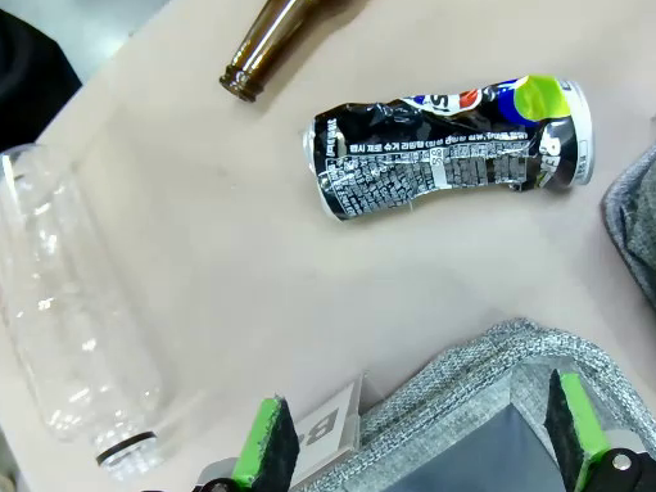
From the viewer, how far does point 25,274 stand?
245mm

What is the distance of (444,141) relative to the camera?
200mm

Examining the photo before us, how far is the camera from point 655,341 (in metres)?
0.201

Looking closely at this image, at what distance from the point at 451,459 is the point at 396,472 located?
0.030 metres

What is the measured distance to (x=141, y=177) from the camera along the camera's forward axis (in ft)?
1.016

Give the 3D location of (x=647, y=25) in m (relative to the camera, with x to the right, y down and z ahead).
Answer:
(0.200, -0.143, 0.222)

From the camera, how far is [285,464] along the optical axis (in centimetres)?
12.9

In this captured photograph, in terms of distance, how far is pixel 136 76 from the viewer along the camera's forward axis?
328mm

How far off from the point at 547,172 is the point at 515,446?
0.448ft

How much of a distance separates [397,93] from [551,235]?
0.120 meters

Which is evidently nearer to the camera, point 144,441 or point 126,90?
point 144,441

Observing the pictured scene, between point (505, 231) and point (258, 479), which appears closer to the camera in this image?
point (258, 479)

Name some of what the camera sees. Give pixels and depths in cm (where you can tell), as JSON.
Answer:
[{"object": "table", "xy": [204, 239], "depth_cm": 28.6}, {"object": "Bottle basket", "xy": [488, 348]}]

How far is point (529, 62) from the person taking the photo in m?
0.243

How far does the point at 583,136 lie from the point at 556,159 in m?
0.016

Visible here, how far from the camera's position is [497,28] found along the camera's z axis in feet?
0.823

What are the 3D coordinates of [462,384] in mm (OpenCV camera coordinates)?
(46, 47, 151)

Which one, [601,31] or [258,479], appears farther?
[601,31]
